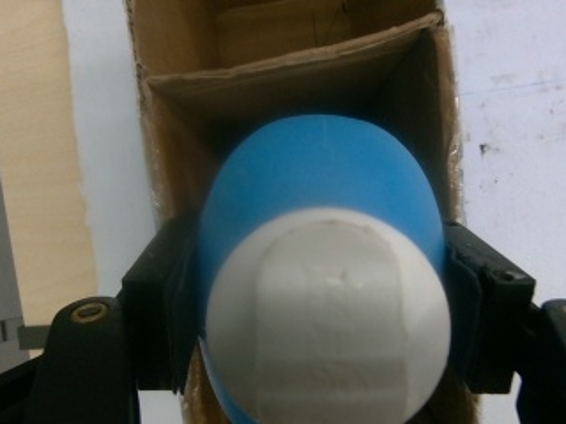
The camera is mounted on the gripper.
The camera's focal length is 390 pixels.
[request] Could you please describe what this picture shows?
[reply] The picture is a close-up view of a blue object with a round white end between two black gripper fingers, above a divided brown cardboard box.
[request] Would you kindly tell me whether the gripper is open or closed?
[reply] The gripper's black fingers are apart, one on either side of the object between them.
[request] At what distance from the camera does the white cap located at <329, 318> appear? I need it in centimetres.
[reply] 5.6 centimeters.
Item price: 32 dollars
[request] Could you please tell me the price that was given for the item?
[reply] 32 dollars
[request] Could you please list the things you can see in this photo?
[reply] I can see a blue object with a round white end, a cardboard box with compartments, black gripper fingers, and pale surfaces around the box.
